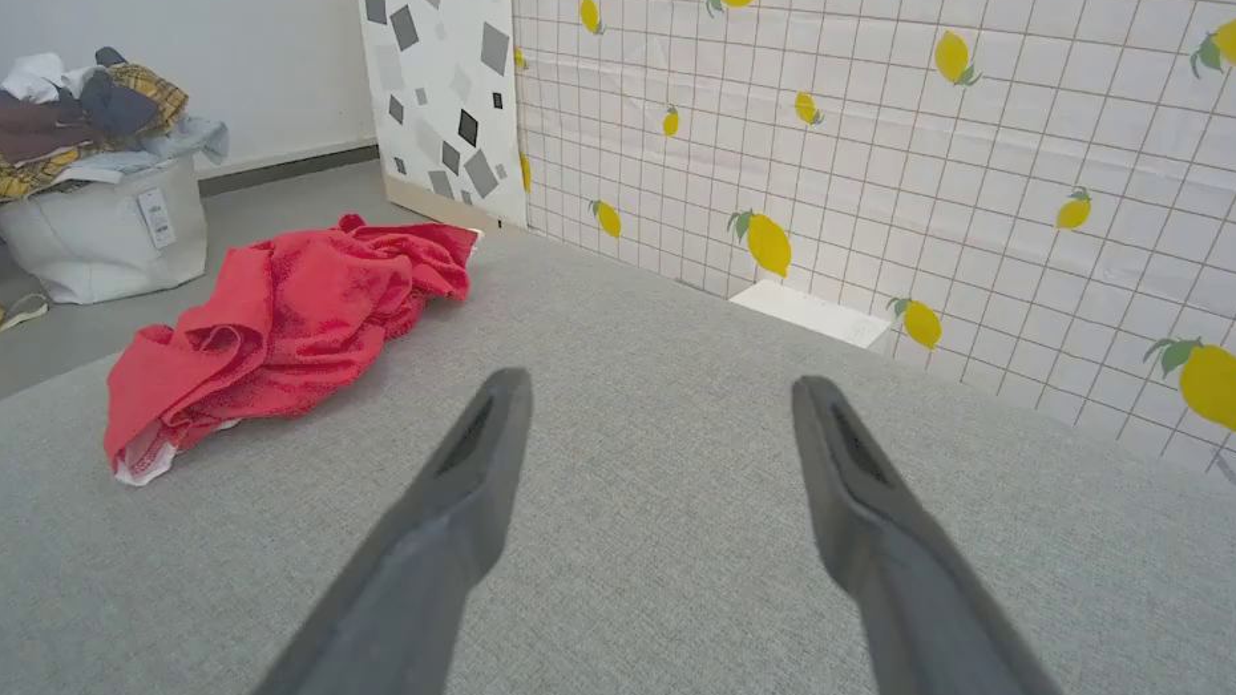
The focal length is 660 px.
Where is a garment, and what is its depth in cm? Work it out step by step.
Position in the image: (324, 290)
Opposite edges: (103, 444), (426, 223)
Apparent size = √((426 − 103)² + (444 − 223)²) = 391 px
Real size ≈ 23.2 cm
Distance from the camera = focal length × real size ÷ apparent size = 660 × 23.2 ÷ 391 = 39.2 cm
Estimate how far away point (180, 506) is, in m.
0.313
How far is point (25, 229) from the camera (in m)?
1.128
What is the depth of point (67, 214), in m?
1.128
